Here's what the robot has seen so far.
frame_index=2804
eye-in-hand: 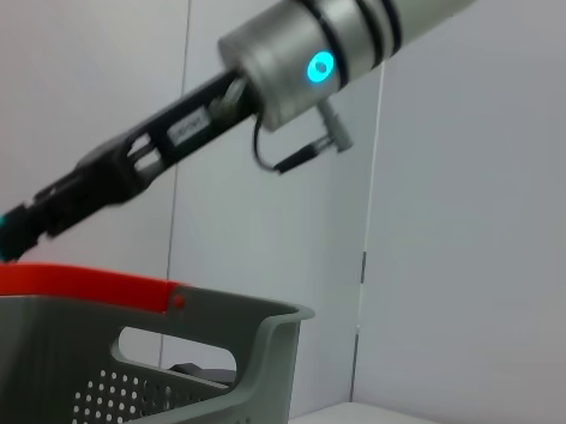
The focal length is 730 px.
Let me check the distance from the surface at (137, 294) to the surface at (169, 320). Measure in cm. 3.6 centimeters
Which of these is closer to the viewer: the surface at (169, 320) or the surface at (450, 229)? the surface at (169, 320)
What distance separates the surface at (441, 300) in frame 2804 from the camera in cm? 94.5 centimeters
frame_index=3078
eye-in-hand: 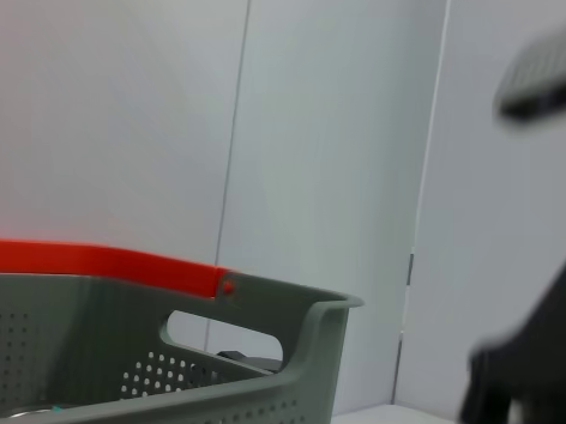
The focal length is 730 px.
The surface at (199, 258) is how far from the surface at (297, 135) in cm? 18.4 centimeters
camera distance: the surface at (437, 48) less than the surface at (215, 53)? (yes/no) no
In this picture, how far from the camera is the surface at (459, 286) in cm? 96.0 centimeters
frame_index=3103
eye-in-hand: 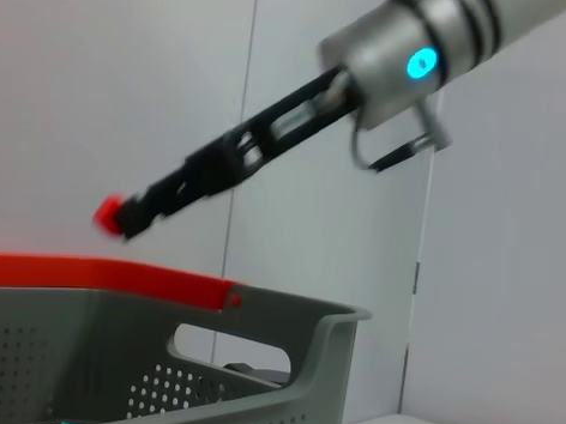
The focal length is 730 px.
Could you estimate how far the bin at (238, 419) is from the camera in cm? 33.0 centimeters
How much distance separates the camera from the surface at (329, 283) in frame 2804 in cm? 93.0 centimeters
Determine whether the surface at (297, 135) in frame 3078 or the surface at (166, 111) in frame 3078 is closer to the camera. the surface at (166, 111) in frame 3078
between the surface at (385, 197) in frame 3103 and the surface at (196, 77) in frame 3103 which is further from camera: the surface at (385, 197) in frame 3103
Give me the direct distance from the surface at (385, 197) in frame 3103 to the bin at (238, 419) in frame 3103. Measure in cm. 61.4 centimeters
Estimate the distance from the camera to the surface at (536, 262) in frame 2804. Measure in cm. 88.7 centimeters
